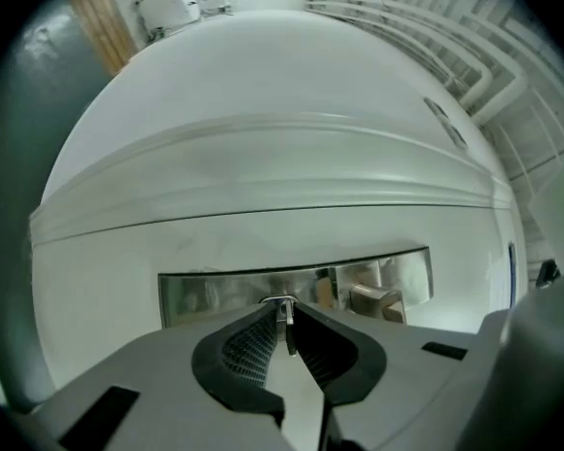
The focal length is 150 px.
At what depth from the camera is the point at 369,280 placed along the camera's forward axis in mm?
127

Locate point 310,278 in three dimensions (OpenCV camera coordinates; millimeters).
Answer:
(26, 47, 125)

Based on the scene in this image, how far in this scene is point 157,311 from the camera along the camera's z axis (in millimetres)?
116

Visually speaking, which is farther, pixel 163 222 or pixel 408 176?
pixel 408 176

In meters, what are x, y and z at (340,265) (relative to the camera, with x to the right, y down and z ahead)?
(0.056, 0.038, 0.130)

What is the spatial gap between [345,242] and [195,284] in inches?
5.97

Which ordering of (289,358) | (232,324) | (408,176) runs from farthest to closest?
(408,176), (289,358), (232,324)

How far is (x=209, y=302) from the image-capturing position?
0.387 ft

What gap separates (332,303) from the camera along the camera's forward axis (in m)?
0.119

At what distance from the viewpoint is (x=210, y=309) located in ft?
0.383

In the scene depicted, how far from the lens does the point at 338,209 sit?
0.488 feet

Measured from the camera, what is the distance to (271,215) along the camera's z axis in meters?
0.143

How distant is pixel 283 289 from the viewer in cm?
12.1

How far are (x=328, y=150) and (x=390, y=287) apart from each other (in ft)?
0.542

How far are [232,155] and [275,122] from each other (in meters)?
0.064

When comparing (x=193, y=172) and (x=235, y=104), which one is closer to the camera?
(x=193, y=172)

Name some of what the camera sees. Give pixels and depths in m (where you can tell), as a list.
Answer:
- key (290, 333)
- handle (374, 297): 0.085 m
- lock plate (209, 294): 0.120 m

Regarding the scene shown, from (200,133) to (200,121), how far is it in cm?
2.4
